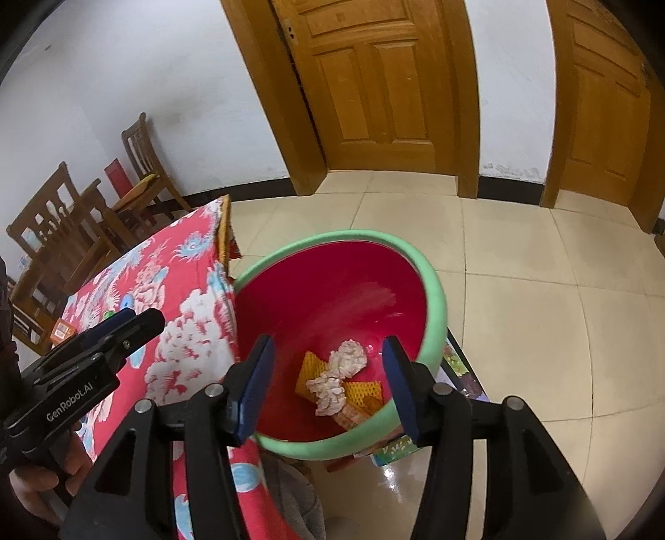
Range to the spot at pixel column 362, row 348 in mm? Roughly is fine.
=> around 426mm
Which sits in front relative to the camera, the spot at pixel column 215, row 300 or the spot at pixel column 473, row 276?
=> the spot at pixel column 215, row 300
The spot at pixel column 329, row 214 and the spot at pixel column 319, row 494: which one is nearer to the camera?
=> the spot at pixel column 319, row 494
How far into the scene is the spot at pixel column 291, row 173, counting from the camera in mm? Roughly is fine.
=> around 1320mm
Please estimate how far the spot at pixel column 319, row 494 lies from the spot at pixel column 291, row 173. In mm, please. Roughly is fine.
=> around 1418mm
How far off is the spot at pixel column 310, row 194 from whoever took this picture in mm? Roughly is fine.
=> around 1406mm
